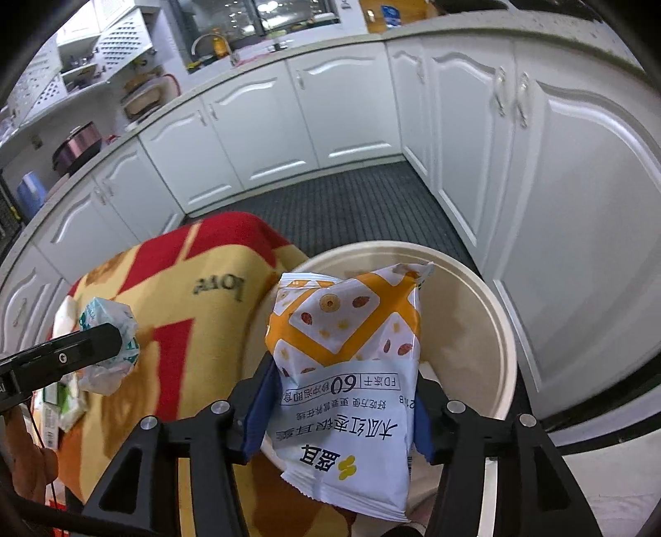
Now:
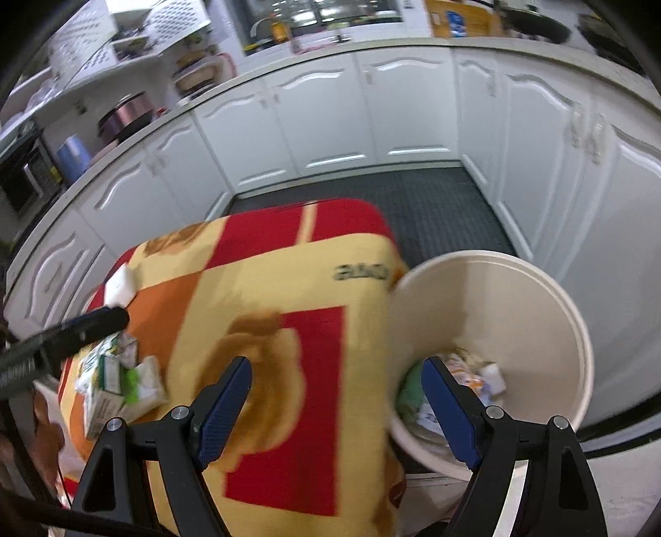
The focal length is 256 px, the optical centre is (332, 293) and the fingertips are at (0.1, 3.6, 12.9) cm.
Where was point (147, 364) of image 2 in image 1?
[74, 379]
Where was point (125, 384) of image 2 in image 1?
[61, 397]
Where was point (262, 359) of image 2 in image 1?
[138, 370]
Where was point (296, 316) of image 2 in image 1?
[162, 330]
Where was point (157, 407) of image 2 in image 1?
[82, 415]
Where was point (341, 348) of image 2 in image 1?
[185, 357]
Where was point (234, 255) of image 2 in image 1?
[137, 278]
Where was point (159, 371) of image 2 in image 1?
[82, 384]
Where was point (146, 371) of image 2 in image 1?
[74, 384]
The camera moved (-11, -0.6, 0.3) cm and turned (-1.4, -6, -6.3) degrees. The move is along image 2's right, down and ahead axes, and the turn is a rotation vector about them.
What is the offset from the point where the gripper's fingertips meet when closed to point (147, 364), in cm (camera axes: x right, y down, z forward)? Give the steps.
Match in image 1: (74, 379)
Lens distortion: too large to triangulate
Estimated depth ≈ 19.5 cm
Right of the camera ≈ -18.2 cm
Down from the camera ≈ 7.0 cm
From the fingertips = (right, down, depth) − fingertips = (-18.2, 7.0, 19.5) − (0.1, 3.6, 12.9) = (-18.3, 3.4, 6.6) cm
Between the fingers? no
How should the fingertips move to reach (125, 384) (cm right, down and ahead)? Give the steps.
Match in image 1: (61, 397)
Lens distortion: too large to triangulate
Estimated depth ≈ 18.3 cm
Right of the camera ≈ -21.1 cm
Down from the camera ≈ 9.2 cm
From the fingertips = (right, down, depth) − fingertips = (-21.1, 9.2, 18.3) − (0.1, 3.6, 12.9) = (-21.2, 5.6, 5.4) cm
Between the fingers? no
